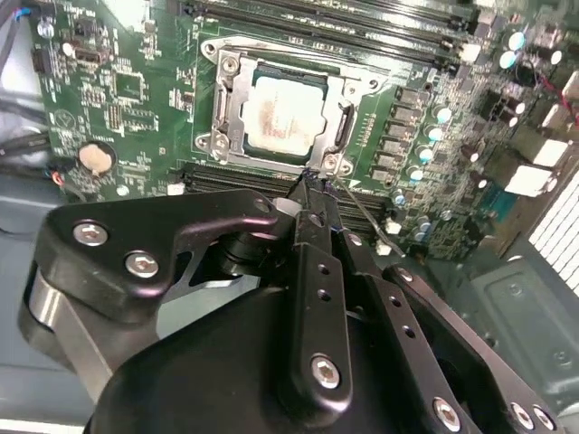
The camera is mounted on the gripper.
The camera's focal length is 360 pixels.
I'd like to know which is nearer the camera: the cpu @ (x=285, y=113) or the surface at (x=75, y=174).
Answer:
Between the surface at (x=75, y=174) and the cpu @ (x=285, y=113), the nearer to the camera turns out to be the cpu @ (x=285, y=113).
distance from camera to the cover @ (x=227, y=100)? [m]
Answer:
In camera coordinates, the cover @ (x=227, y=100) has a depth of 0.206 metres.
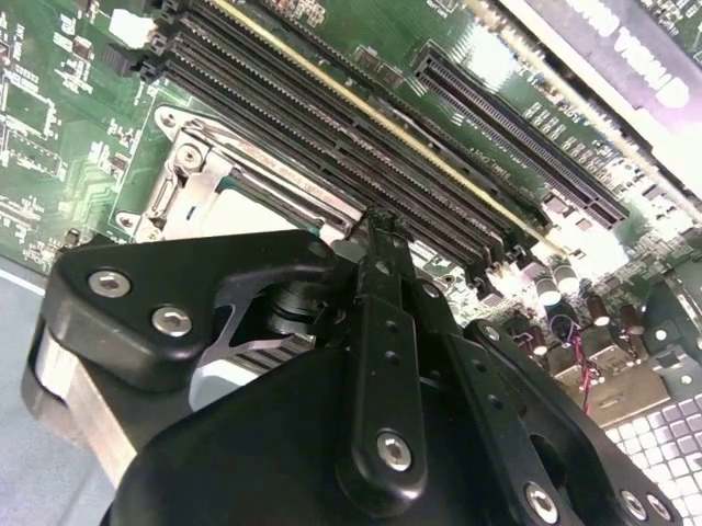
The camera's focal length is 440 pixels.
I'd like to know which is nearer the camera: the surface at (x=324, y=25) or the socket @ (x=185, y=180).
Answer:
Between the socket @ (x=185, y=180) and the surface at (x=324, y=25), the nearer to the camera turns out to be the surface at (x=324, y=25).
distance from camera to the surface at (x=539, y=111)? [m]
Answer:
In camera coordinates, the surface at (x=539, y=111) has a depth of 0.137 metres.
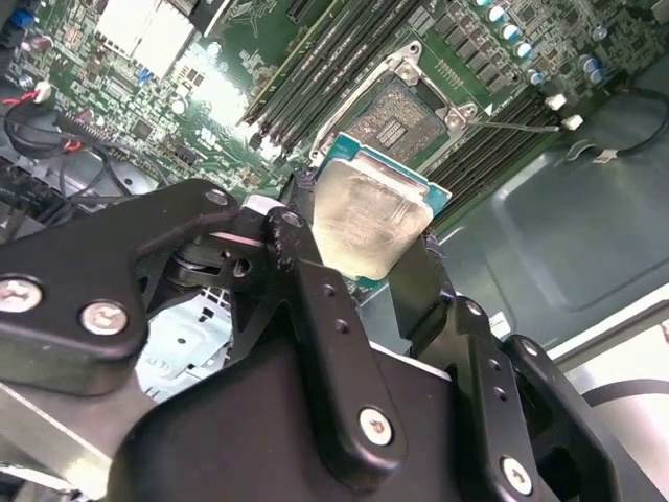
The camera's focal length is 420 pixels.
I'd like to know which is nearer the camera: the cpu @ (x=371, y=225) or the thin locking lever @ (x=512, y=126).
Answer:
Between the thin locking lever @ (x=512, y=126) and the cpu @ (x=371, y=225), the nearer to the camera turns out to be the cpu.
distance from camera to the surface at (x=150, y=16)? [m]
Answer:
In camera coordinates, the surface at (x=150, y=16) has a depth of 0.239 metres.
